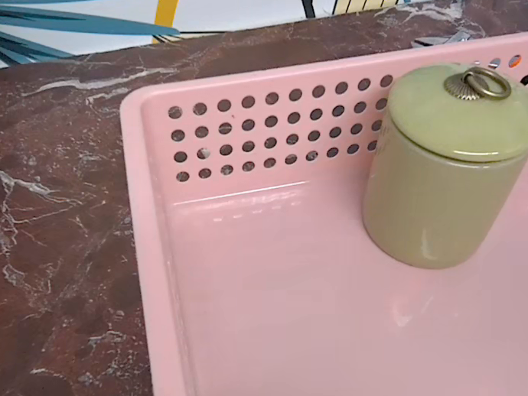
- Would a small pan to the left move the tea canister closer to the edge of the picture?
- yes
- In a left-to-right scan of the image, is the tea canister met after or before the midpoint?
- after
